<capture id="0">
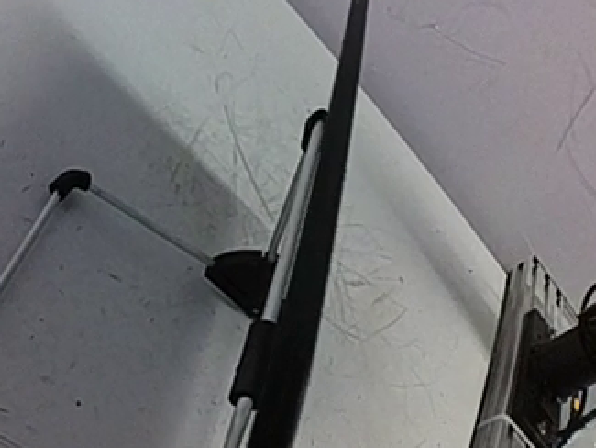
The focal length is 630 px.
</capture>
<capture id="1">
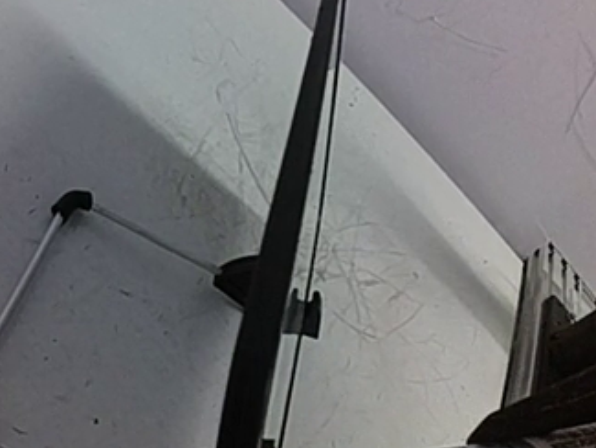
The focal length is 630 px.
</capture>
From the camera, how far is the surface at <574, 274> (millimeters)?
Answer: Roughly 760 millimetres from the viewpoint.
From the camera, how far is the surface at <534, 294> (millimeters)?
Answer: 675 millimetres.
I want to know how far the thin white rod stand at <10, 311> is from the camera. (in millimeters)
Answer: Its depth is about 273 millimetres.
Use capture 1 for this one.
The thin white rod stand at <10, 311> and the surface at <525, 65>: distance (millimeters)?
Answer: Roughly 624 millimetres in a straight line.
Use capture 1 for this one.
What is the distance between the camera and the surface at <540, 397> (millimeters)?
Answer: 140 millimetres, roughly.
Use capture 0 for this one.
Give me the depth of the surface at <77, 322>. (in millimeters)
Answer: The camera is 289 millimetres from the surface at <77, 322>.
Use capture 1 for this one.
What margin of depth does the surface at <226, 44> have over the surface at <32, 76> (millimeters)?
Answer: Just about 197 millimetres.
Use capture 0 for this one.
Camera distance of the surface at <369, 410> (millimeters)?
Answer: Somewhere near 416 millimetres.
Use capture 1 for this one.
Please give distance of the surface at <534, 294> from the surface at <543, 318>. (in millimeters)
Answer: Estimated: 39 millimetres.
